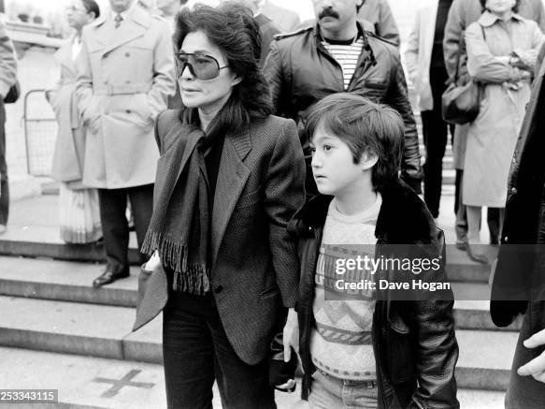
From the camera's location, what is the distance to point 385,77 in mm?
3207

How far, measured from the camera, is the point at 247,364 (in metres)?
2.16

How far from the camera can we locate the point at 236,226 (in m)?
2.12

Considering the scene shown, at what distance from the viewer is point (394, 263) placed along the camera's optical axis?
70.7 inches

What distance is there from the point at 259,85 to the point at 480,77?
7.65 ft

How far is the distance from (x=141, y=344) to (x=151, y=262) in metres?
1.78

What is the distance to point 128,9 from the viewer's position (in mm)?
4434

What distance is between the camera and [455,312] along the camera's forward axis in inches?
152

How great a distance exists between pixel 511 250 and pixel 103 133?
3.25m

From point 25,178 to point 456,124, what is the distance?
571cm

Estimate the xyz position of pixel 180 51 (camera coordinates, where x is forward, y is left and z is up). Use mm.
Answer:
(2160, 319, 535)

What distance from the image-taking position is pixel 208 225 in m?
2.14

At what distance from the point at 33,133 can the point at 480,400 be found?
769cm

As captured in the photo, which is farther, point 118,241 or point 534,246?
point 118,241

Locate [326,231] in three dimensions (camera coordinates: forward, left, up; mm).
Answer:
(1964, -172, -86)

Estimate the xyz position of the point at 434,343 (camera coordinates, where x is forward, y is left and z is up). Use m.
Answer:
(1.78, -0.46, -0.40)

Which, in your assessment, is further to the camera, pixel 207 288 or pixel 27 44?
pixel 27 44

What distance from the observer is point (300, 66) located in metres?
3.17

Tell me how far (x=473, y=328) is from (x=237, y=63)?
2526 millimetres

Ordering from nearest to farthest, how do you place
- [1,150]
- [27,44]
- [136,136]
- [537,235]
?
[537,235] → [136,136] → [1,150] → [27,44]

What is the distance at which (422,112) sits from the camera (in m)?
5.30

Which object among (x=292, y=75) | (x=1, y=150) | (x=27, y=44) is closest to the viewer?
(x=292, y=75)

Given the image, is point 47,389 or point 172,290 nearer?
point 172,290
